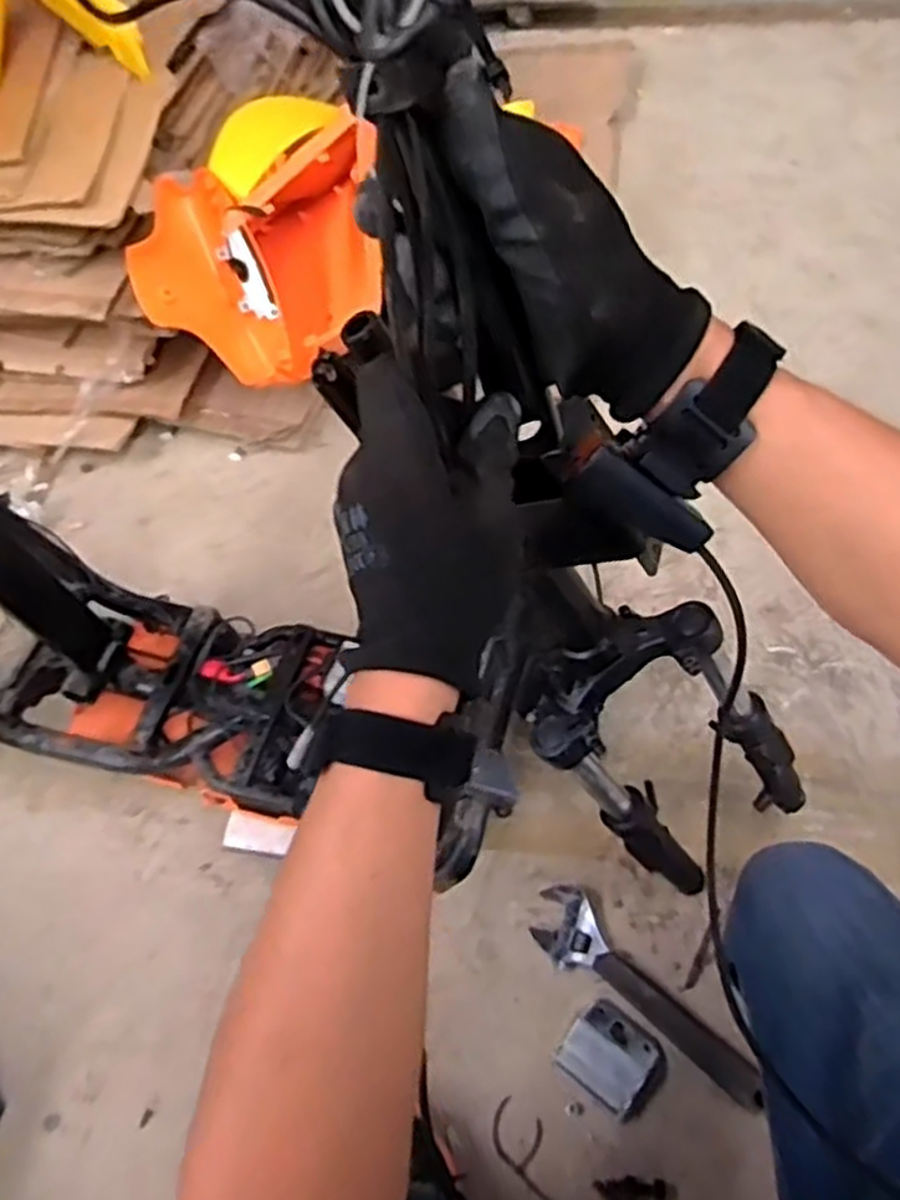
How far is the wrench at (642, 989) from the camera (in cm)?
87.6
